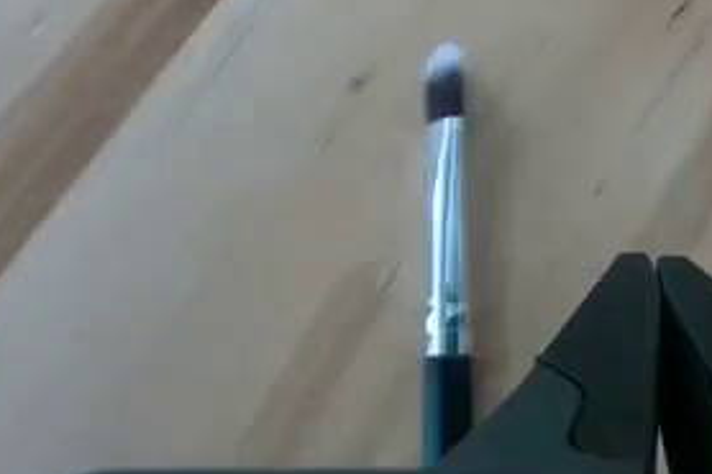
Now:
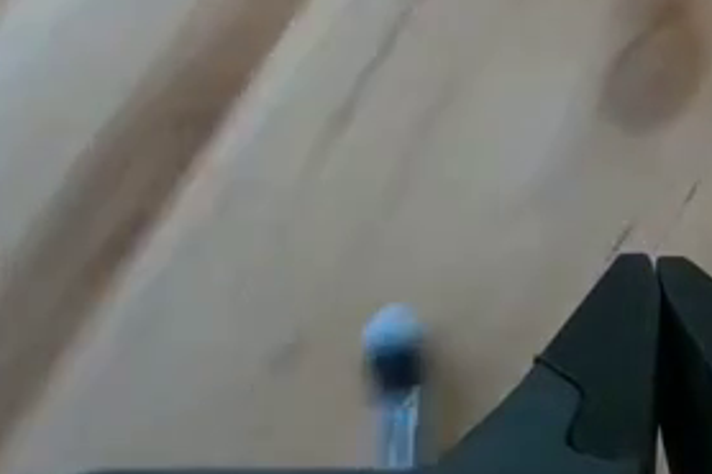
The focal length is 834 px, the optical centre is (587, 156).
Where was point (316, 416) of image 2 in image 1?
[380, 141]
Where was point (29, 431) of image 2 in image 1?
[133, 128]
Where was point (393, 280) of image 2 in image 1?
[458, 30]
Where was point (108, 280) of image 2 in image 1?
[207, 9]
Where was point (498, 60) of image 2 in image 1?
out of view
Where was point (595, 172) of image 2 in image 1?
out of view
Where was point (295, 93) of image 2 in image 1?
out of view
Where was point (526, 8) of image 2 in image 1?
out of view
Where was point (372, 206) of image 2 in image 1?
out of view
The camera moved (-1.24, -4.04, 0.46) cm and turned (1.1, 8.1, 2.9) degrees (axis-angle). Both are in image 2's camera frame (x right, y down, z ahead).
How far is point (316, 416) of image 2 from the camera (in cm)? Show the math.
Same point in image 1: (380, 141)
Lens distortion: small
Corrected for the turn = (380, 141) rotated by (-1.1, -8.1, -2.9) degrees = (249, 171)
Parallax in y = 171 - 416 = -245 px
Pixels from centre = 171 - 156 = 15 px
Depth = (focal length * move down - pixels from centre * move ahead) / parallax = (834 * (-4.04) - 15 * 0.46) / (-245) = (-3369.36 - 6.9) / (-245) = -3376.26 / (-245) = 13.8 cm
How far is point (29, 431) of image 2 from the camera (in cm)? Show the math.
Same point in image 1: (133, 128)
Lens distortion: too large to triangulate
Estimated depth ~ 12.7 cm
